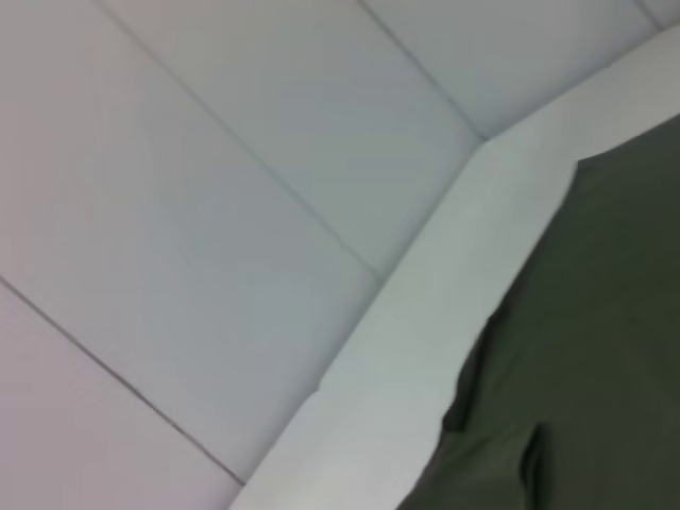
camera depth of point (456, 170): 121.3 cm.
depth at point (303, 40): 109.7 cm.
range to the shirt located at (595, 351): 48.6 cm.
point (512, 34) to the shirt located at (595, 351) dist: 70.9 cm.
